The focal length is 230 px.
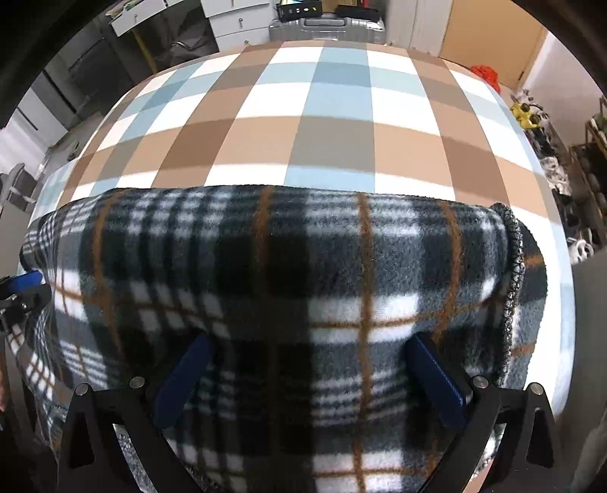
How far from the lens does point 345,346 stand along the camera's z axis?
0.09m

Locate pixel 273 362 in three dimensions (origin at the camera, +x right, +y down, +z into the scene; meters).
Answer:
(-0.016, 0.045, 0.097)

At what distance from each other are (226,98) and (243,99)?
0.02 m

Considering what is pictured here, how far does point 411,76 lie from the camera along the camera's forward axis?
0.655ft

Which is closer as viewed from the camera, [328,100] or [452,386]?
[452,386]

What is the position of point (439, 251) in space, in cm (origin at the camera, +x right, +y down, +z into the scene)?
(5.2, -0.4, 8.4)

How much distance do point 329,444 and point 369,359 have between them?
0.06 metres

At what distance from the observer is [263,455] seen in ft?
0.32

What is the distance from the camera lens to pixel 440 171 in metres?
0.15

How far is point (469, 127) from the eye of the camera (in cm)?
16.8

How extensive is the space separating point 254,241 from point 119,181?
201 mm

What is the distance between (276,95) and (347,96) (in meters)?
0.07

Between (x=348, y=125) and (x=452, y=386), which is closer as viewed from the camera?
(x=452, y=386)

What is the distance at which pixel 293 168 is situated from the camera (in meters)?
0.15

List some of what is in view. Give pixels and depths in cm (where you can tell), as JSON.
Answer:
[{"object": "wooden panel", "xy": [489, 38]}, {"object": "fleece", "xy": [288, 273], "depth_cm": 8.4}]

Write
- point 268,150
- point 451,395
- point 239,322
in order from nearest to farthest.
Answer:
point 451,395
point 239,322
point 268,150

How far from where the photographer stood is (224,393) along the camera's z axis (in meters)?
0.11

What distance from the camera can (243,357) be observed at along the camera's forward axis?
9.9 cm
